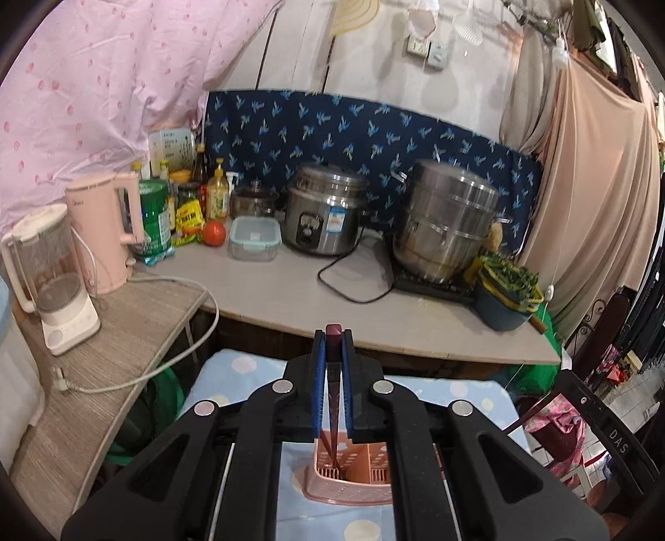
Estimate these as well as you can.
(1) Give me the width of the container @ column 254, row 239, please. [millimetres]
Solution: 144
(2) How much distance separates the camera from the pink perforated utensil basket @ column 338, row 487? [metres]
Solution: 0.198
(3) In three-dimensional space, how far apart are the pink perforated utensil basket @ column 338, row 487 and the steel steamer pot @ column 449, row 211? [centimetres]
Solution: 62.0
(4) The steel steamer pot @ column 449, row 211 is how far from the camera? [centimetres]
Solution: 59.3
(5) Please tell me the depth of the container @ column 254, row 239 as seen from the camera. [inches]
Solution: 26.2
